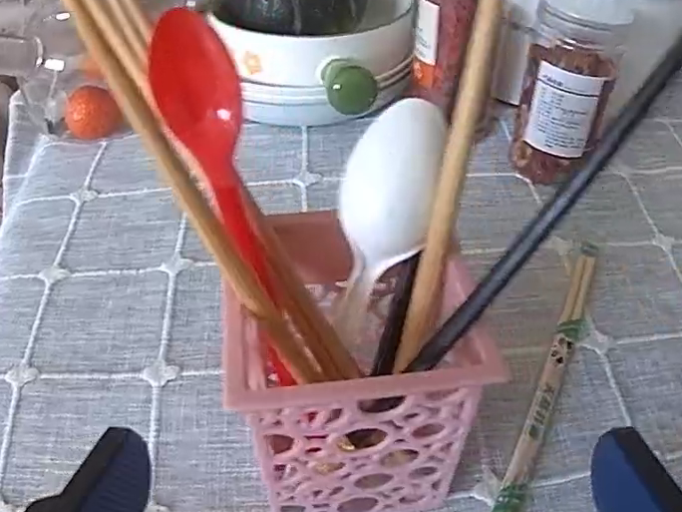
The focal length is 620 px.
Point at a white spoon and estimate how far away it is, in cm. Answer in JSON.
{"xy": [392, 168], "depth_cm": 18.6}
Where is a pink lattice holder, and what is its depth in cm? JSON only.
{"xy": [364, 447], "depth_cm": 19.1}
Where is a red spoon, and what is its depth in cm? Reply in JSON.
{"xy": [192, 74], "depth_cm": 16.1}
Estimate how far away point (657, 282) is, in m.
0.327
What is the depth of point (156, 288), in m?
0.311
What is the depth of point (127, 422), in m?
0.254
